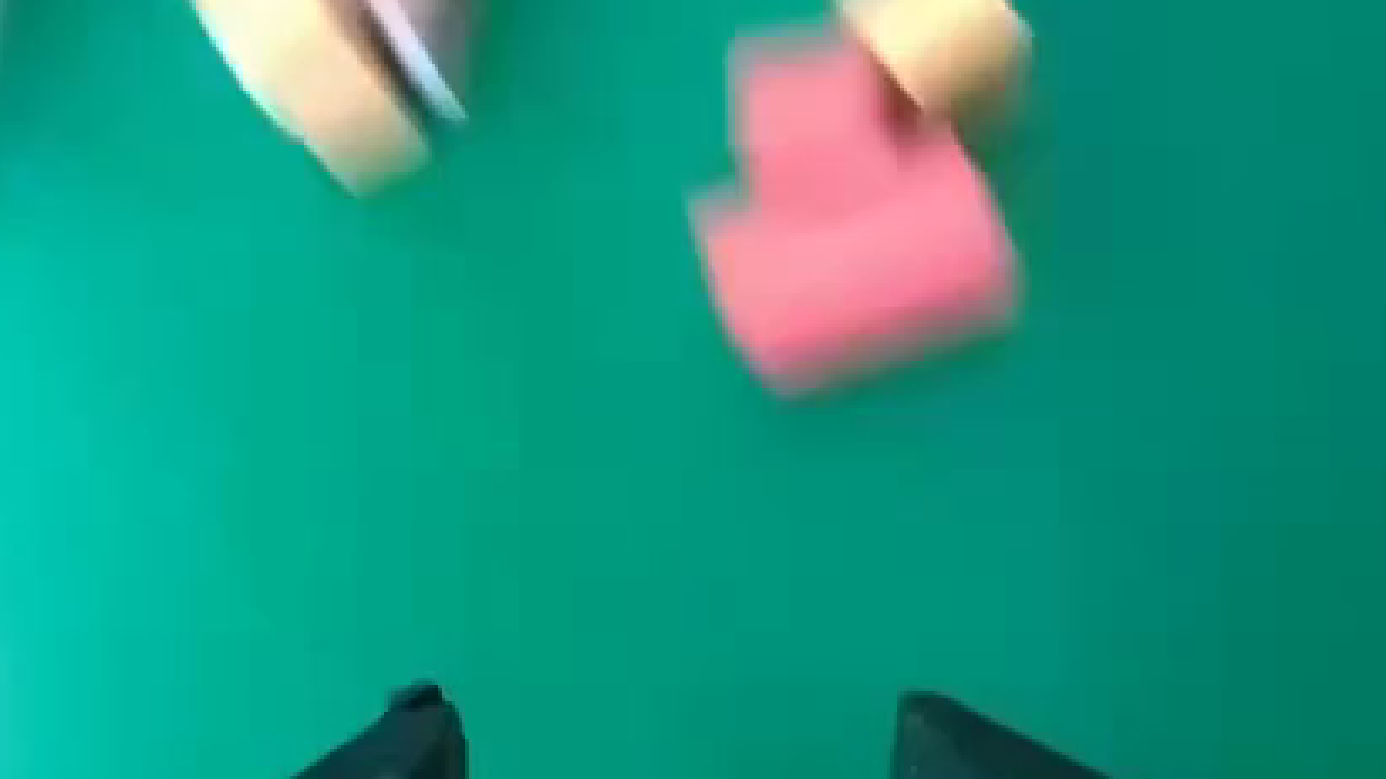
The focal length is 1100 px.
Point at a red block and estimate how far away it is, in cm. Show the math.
Pixel: (854, 284)
Edge pixels: (719, 305), (1001, 227)
Size in the image = √((1001 − 719)² + (305 − 227)²) = 293 px
Real size ≈ 6.9 cm
Distance from the camera = focal length × real size ÷ size in the image = 1100 × 6.9 ÷ 293 = 25.9 cm
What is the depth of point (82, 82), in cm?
38.4
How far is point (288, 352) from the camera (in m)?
0.338
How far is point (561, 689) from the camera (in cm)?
29.5
